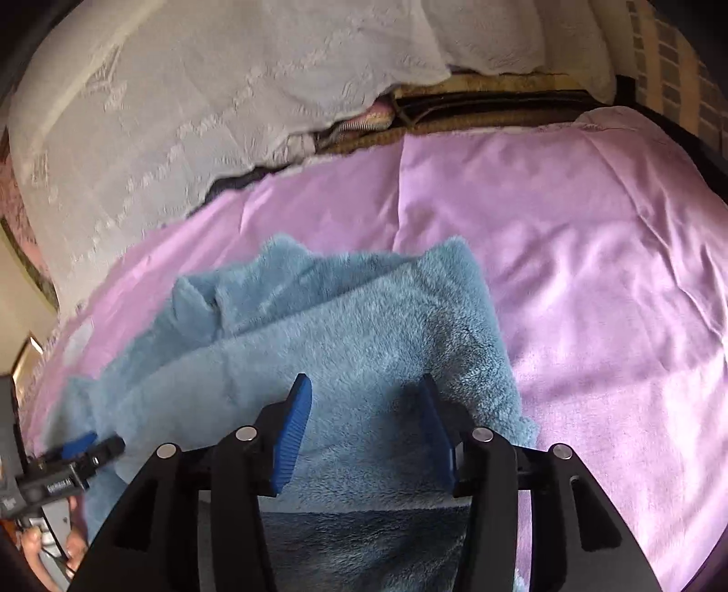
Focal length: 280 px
What is the depth value of the spot at pixel (381, 128)? (Unit: centimeters) Format: JSON
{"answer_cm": 47.5}
Check the photo: how much farther is the spot at pixel (269, 312) than the spot at pixel (351, 373)? (Unit: centimeters) Format: JSON
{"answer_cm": 6.1}
what is distance of the spot at pixel (519, 424) to the camera
(Unit: centimeters) Format: JSON
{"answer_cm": 9.1}
For this image, determine the depth of the spot at pixel (279, 423). (Unit: centimeters) Format: JSON
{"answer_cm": 8.4}
Give me the range from the camera to the spot at pixel (577, 165). (Unit: centimeters) Format: JSON
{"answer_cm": 21.5}
